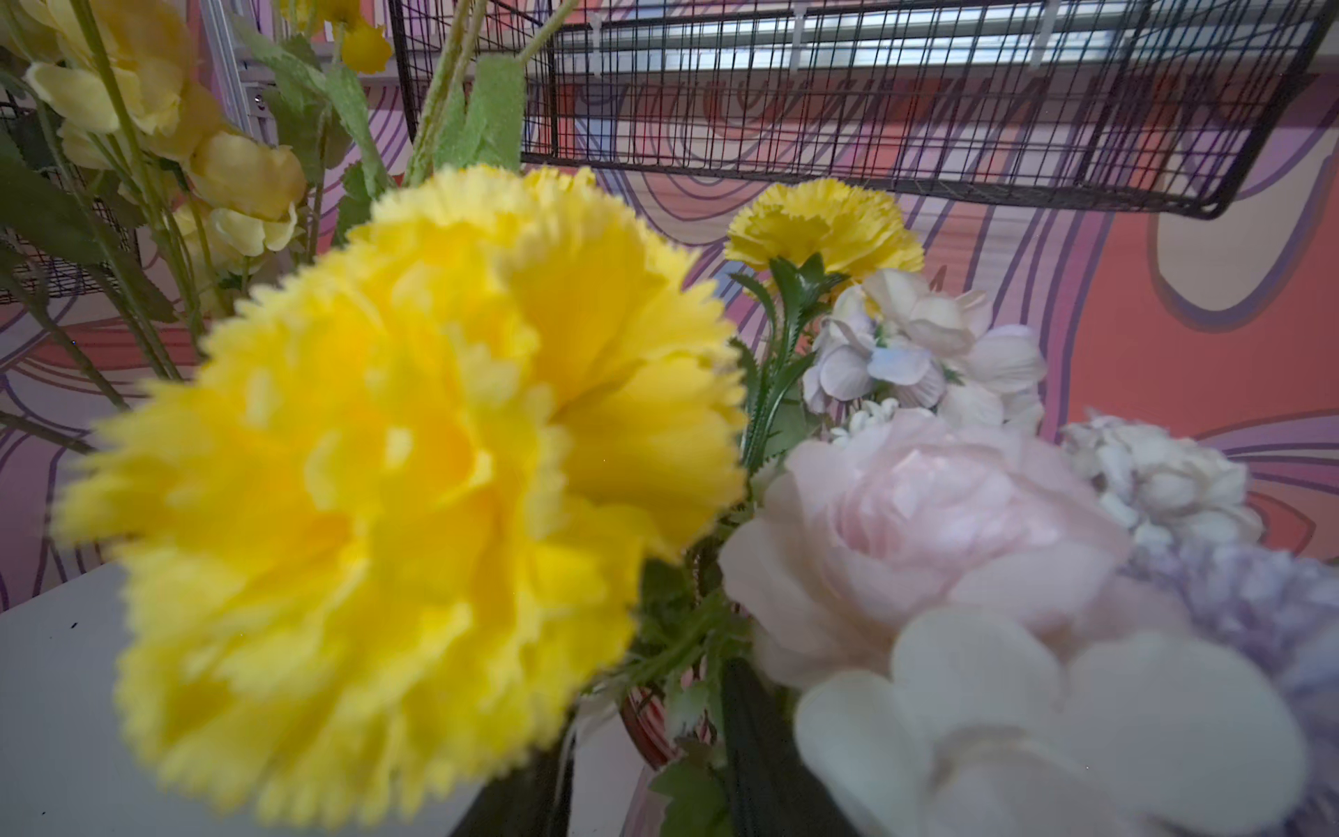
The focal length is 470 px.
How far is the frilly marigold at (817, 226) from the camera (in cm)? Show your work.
Actual size ~ 6.7 cm
Edge pixels: (733, 219), (912, 234)
Size in pixels = sqrt((912 - 733)**2 + (234 - 219)**2) = 180 px
Distance = focal length * actual size / size in pixels = 470 * 6.7 / 180 = 17.5 cm
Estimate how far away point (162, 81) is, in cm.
19.9
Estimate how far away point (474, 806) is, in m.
0.060
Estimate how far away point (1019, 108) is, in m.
0.296
